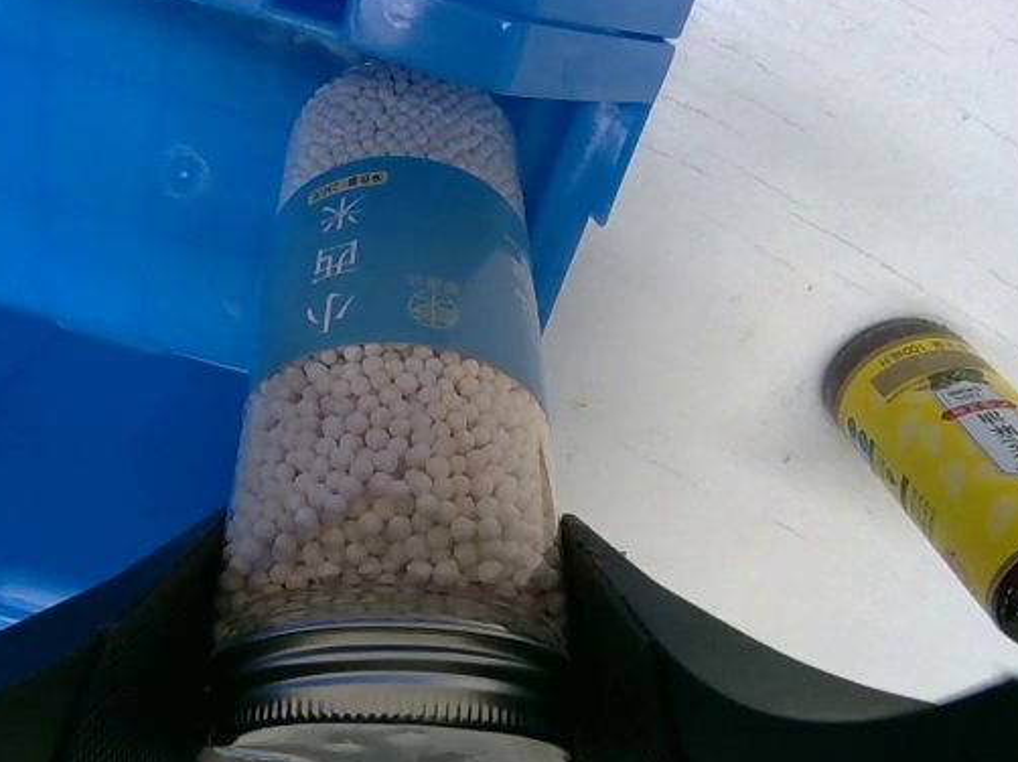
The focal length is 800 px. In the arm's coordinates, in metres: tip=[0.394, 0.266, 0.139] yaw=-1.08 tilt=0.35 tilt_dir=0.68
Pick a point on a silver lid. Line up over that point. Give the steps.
Silver lid: at (396, 714)
Spot straight below the gripper: (396, 525)
Gap right in the picture: about 0.006 m
Gap up in the picture: about 0.013 m, after correcting for the viewing angle (in raw pixels, the point is below the landing spot)
Picture right, in the arm's axes = (cos(yaw), sin(yaw)) = (cos(-1.08), sin(-1.08)) = (0.471, -0.882)
Picture up, in the arm's axes = (-sin(yaw), cos(yaw)) = (0.882, 0.471)
Move = gap right * picture right + gap up * picture up = 0.006 * (0.471, -0.882) + 0.013 * (0.882, 0.471) = (0.014, 0.001) m
New position = tip + move = (0.394, 0.266) + (0.014, 0.001) = (0.408, 0.267) m
Length of the move = sqrt(0.014^2 + 0.001^2) = 0.014 m
Lined up to begin with (within 0.02 m)? 0.014 < 0.02, so yes
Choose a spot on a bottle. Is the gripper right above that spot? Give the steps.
Bottle: at (982, 475)
Spot straight below the gripper: (396, 525)
Gap right in the picture: about 0.136 m
Gap up in the picture: about -0.014 m, after correcting for the viewing angle (in raw pixels, the point is above the landing spot)
Picture right, in the arm's axes = (cos(yaw), sin(yaw)) = (cos(-1.08), sin(-1.08)) = (0.471, -0.882)
Picture up, in the arm's axes = (-sin(yaw), cos(yaw)) = (0.882, 0.471)
Move = gap right * picture right + gap up * picture up = 0.136 * (0.471, -0.882) + (-0.014) * (0.882, 0.471) = (0.052, -0.127) m
New position = tip + move = (0.394, 0.266) + (0.052, -0.127) = (0.446, 0.139) m
Length of the move = sqrt(0.052^2 + (-0.127)^2) = 0.137 m
Lined up (within 0.02 m)? 0.137 >= 0.02, so no
